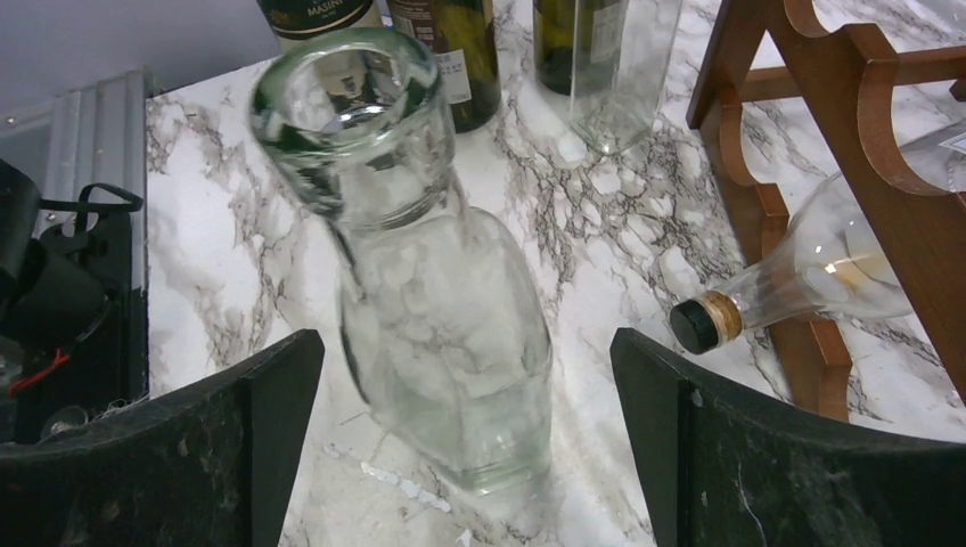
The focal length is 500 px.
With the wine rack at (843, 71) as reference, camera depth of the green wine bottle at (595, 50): farther.
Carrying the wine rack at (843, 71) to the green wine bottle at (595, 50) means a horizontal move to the left in the frame.
